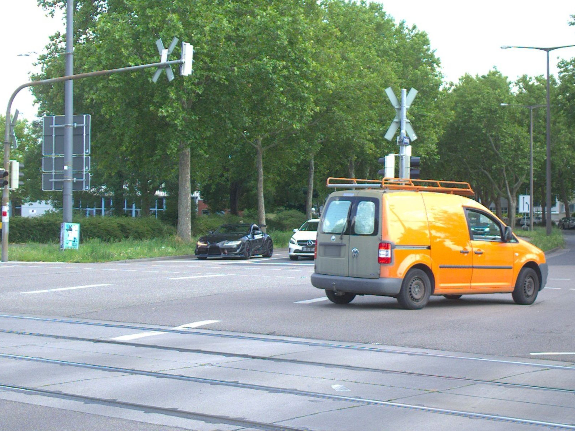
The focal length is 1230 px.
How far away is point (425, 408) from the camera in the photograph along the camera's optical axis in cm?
979

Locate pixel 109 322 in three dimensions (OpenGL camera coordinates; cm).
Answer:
(-240, -143, -1652)

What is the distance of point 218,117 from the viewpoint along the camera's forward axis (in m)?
51.8

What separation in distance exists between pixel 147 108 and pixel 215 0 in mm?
6427

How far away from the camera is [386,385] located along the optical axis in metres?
10.9

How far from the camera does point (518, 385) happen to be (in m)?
11.0

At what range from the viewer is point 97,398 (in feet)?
32.3

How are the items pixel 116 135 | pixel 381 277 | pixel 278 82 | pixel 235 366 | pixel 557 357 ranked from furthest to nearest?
pixel 116 135, pixel 278 82, pixel 381 277, pixel 557 357, pixel 235 366

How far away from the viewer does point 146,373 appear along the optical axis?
449 inches

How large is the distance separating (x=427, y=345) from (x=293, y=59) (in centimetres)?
3487

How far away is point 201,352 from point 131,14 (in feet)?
114

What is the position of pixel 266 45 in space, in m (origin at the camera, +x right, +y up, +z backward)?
(-0.82, 6.59, -47.97)

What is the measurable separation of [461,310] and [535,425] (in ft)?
31.6

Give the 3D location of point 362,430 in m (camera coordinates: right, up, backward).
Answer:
(0.52, -1.50, -8.65)

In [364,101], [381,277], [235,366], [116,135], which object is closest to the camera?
[235,366]

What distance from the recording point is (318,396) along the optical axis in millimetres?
10094

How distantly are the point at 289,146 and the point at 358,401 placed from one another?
57931mm

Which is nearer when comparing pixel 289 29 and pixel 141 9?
pixel 289 29

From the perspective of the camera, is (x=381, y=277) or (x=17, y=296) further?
(x=17, y=296)

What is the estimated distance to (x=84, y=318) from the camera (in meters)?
17.0

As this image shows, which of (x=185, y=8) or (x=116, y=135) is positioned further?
(x=116, y=135)

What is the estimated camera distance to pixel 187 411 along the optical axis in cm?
935

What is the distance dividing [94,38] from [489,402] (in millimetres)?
43774
